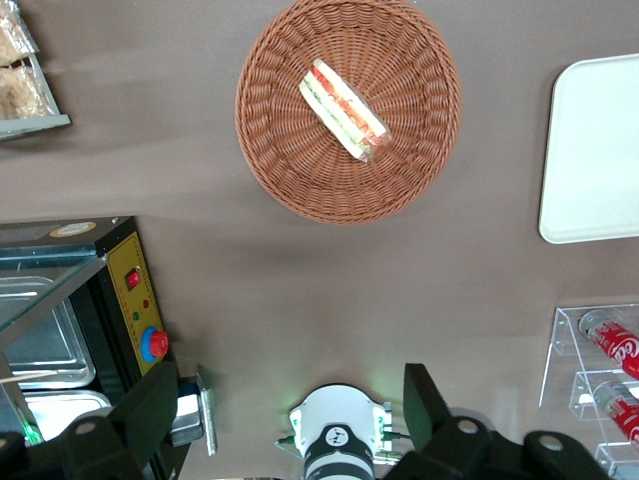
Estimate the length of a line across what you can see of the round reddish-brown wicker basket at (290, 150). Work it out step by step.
Real size: about 29.0 cm
Opposite edges: (236, 112), (459, 112)
Apparent size = 459 - 236 = 223 px
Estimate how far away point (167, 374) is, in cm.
13.9
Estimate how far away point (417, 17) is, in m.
0.454
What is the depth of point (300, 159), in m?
0.569
